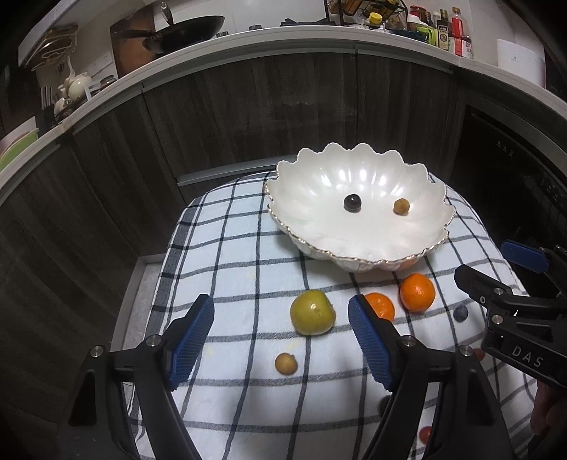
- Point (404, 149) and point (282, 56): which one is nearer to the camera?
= point (282, 56)
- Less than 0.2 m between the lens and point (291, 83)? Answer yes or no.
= no
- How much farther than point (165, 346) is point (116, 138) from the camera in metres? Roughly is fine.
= 0.43
